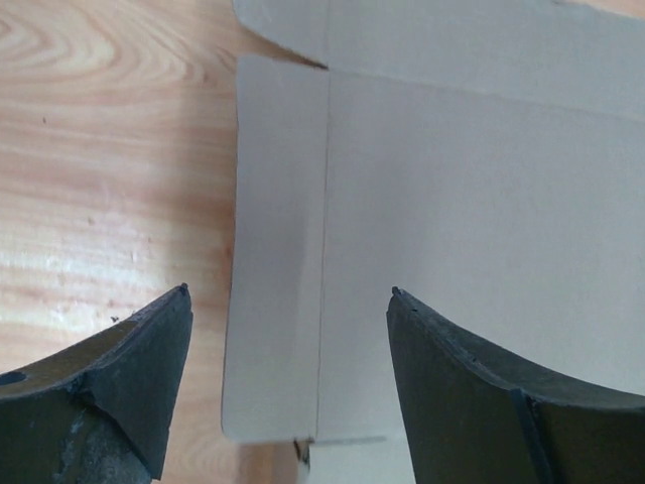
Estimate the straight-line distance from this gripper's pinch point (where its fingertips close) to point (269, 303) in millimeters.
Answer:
90

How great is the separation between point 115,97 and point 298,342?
6.24 inches

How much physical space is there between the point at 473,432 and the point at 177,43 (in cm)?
21.7

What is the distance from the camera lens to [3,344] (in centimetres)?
20.9

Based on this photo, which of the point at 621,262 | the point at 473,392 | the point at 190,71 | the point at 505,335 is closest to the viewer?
the point at 473,392

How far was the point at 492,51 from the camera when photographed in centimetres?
26.3

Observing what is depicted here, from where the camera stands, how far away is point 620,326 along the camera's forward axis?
0.282 metres

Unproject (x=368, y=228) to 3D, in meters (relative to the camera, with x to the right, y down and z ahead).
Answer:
(0.025, -0.007, 0.244)

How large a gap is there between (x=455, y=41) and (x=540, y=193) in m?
0.103

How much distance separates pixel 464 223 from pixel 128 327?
0.668ft

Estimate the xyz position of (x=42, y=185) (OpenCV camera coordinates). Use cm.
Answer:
(-13.9, -2.8, 20.6)

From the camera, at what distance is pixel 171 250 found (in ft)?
0.750

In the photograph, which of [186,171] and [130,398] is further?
[186,171]

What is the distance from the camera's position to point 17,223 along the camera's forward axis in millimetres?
204

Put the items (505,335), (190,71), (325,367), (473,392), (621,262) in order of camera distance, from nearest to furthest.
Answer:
(473,392) < (190,71) < (325,367) < (505,335) < (621,262)

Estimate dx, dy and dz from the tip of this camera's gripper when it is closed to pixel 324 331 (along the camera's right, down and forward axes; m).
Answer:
(0.012, 0.030, 0.091)

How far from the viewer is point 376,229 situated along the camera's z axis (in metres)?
0.245

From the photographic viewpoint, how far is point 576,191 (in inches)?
10.80

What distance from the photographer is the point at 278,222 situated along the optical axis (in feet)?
0.775

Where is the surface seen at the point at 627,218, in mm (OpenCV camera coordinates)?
(190, -15, 283)

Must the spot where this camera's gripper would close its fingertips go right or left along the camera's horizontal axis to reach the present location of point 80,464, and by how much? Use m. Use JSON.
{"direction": "left", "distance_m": 0.028}

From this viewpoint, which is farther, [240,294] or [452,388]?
[240,294]

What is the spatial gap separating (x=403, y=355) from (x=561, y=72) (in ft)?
0.766

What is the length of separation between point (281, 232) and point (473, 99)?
0.137m

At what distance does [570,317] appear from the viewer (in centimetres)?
27.2

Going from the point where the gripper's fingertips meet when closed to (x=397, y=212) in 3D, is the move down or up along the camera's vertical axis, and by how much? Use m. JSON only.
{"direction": "up", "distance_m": 0.035}
